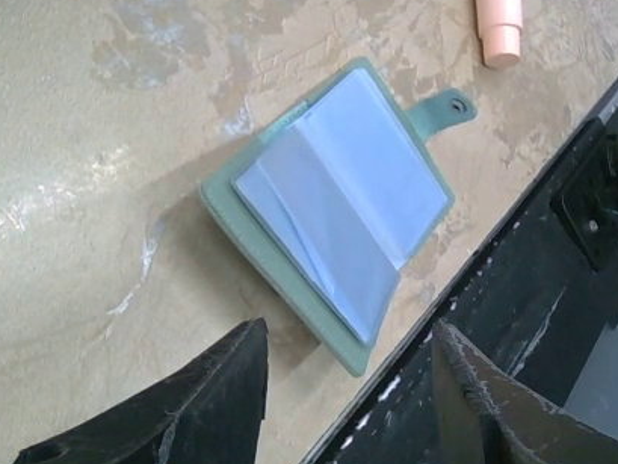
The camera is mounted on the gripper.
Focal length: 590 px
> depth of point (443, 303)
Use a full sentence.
The range from the camera to point (443, 303) is 338 millimetres.
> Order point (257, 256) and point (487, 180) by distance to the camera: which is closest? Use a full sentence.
Out of point (257, 256) and point (487, 180), closest to the camera is point (257, 256).
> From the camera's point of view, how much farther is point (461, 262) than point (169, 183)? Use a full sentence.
With point (169, 183) set to zero depth, point (461, 262) sits at 96 millimetres.
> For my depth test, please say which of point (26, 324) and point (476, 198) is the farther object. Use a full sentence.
Looking at point (26, 324) and point (476, 198), the one further back is point (476, 198).
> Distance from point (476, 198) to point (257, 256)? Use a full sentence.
Going straight from point (257, 256) to point (476, 198) covers 195 millimetres.
